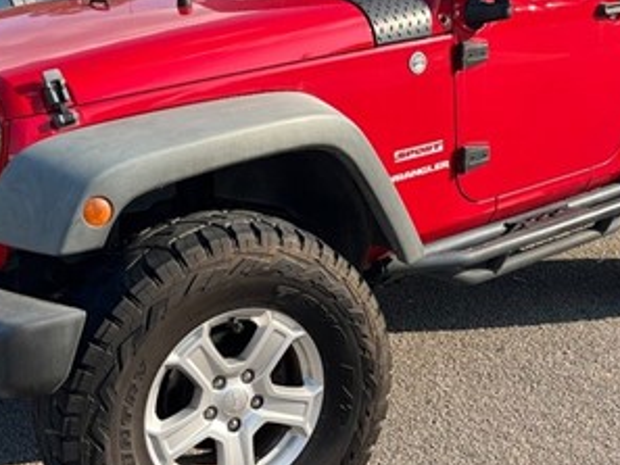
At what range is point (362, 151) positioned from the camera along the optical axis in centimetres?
270

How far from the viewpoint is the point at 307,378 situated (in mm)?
2765

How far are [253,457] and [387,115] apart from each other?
1.05 metres

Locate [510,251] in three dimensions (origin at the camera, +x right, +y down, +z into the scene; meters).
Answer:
(0.69, 0.06, 3.32)

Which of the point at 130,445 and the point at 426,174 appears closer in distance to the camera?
the point at 130,445

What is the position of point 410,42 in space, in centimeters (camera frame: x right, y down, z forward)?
(31, -58, 289)

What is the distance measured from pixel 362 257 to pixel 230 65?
82 centimetres

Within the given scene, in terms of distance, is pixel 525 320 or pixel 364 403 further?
pixel 525 320

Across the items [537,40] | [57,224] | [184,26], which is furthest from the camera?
[537,40]

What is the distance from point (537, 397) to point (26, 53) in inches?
81.2

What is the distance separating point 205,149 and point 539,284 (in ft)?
7.86

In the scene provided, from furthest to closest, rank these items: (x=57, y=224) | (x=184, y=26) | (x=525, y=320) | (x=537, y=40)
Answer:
(x=525, y=320) → (x=537, y=40) → (x=184, y=26) → (x=57, y=224)

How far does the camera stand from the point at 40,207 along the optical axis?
2.28m

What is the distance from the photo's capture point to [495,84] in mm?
3132

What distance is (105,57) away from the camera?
251 centimetres

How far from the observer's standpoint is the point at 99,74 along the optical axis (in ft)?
8.10

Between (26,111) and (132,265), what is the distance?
466 mm

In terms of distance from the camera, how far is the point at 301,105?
8.64 ft

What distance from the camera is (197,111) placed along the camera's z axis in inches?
99.8

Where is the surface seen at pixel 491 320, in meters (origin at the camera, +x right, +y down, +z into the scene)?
(0.76, 0.36, 4.06)

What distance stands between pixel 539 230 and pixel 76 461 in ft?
5.79

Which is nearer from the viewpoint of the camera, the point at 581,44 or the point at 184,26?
the point at 184,26

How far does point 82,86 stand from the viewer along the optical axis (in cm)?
244
